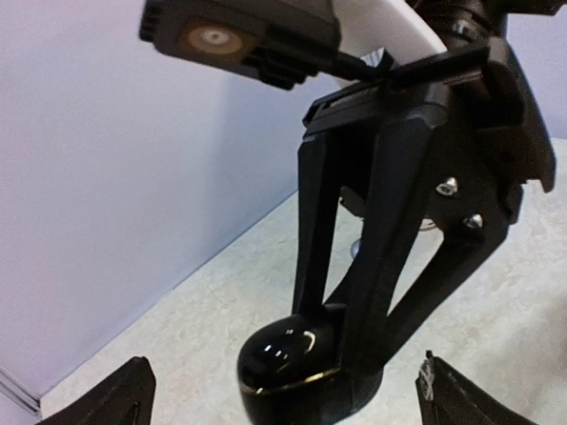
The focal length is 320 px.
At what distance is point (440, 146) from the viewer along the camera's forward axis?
0.077 metres

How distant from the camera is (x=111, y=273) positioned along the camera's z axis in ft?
1.767

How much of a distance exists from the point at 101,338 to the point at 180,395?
0.266 m

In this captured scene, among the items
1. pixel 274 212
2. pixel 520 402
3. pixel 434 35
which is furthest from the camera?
pixel 274 212

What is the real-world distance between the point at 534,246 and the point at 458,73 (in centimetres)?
42.4

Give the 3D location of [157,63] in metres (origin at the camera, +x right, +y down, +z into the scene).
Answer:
(-0.228, -0.270, 0.515)

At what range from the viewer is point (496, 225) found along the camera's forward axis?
9.7 cm

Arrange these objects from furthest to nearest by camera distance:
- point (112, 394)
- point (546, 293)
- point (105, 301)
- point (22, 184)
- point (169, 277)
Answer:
point (169, 277) > point (105, 301) > point (22, 184) > point (546, 293) > point (112, 394)

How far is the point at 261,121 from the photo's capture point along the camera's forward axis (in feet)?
2.221

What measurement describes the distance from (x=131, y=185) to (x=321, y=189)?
0.509 metres

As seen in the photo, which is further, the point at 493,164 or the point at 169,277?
the point at 169,277

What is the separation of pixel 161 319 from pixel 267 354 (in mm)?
520

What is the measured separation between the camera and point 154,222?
57.5 centimetres

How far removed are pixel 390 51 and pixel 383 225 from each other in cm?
6.0

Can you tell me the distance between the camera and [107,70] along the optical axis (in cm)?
46.3

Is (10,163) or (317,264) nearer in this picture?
(317,264)

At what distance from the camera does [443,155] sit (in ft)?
0.259

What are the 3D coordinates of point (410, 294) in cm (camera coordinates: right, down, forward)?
(4.3, 2.8, 10.3)

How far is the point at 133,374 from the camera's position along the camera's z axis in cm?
8.4

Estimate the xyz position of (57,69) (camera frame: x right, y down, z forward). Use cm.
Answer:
(-37.2, -23.7, 40.9)

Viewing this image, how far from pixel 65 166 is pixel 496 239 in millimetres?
573

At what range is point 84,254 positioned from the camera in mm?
500

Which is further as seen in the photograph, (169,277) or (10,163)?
(169,277)
